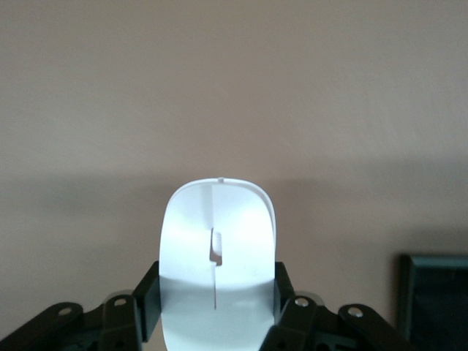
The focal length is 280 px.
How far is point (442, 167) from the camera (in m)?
0.204
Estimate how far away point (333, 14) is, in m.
0.201
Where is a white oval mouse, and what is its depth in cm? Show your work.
Pixel: (218, 233)
Edge pixels: (159, 264), (274, 264)
Size in the image = 274 - 159 = 115 px
True size ~ 5.7 cm
Distance = focal length * true size / size in the image = 280 * 5.7 / 115 = 13.9 cm
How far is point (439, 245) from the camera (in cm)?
20.8
